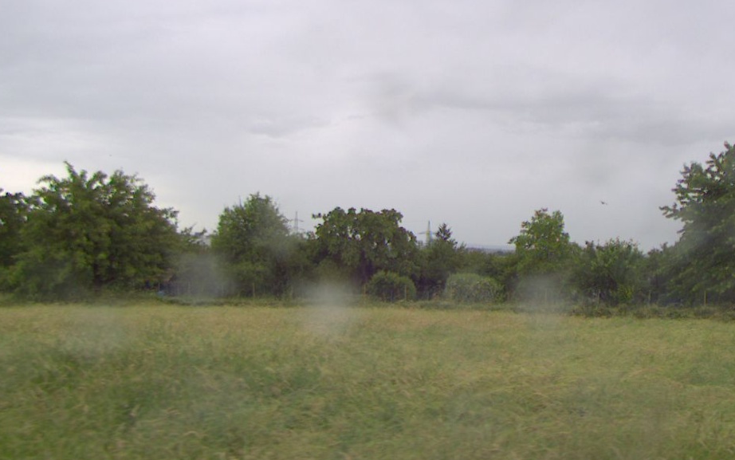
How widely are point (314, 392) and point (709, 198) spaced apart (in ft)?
102

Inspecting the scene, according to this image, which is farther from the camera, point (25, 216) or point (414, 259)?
point (414, 259)

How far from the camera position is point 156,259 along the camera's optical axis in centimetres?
4205

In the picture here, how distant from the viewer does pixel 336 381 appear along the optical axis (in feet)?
27.7

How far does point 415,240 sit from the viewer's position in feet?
197

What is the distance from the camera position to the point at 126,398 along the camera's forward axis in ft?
23.5

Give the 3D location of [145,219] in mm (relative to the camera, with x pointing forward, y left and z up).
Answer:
(38716, 10713, 454)

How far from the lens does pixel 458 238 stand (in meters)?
59.7

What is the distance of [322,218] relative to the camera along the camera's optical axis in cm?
5587

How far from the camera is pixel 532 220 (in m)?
53.9

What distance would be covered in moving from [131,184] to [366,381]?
37.2 m

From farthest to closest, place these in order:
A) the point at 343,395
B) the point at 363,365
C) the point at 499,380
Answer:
the point at 363,365 > the point at 499,380 > the point at 343,395

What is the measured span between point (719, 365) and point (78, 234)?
32.6 metres

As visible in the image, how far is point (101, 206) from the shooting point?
3945 cm

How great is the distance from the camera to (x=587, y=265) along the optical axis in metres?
41.2

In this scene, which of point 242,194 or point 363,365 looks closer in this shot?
point 363,365

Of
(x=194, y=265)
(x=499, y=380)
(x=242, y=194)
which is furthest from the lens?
(x=242, y=194)

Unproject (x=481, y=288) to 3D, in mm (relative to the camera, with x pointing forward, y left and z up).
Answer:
(48275, -7062, -3549)

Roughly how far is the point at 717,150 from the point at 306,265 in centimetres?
2923

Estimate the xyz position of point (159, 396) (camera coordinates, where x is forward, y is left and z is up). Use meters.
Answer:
(6.98, 1.83, -1.42)

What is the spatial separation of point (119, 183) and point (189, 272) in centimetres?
1465

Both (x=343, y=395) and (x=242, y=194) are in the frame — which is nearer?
(x=343, y=395)

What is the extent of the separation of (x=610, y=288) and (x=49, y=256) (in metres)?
26.6
